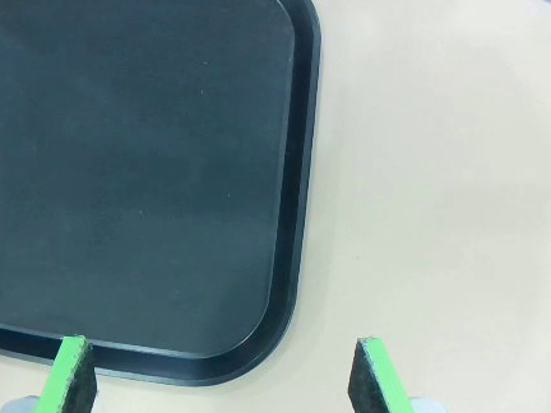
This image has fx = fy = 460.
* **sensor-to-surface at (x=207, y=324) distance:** 27.1 cm.
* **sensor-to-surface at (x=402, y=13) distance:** 29.0 cm.
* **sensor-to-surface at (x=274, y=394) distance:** 27.9 cm.
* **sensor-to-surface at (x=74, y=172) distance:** 26.7 cm.
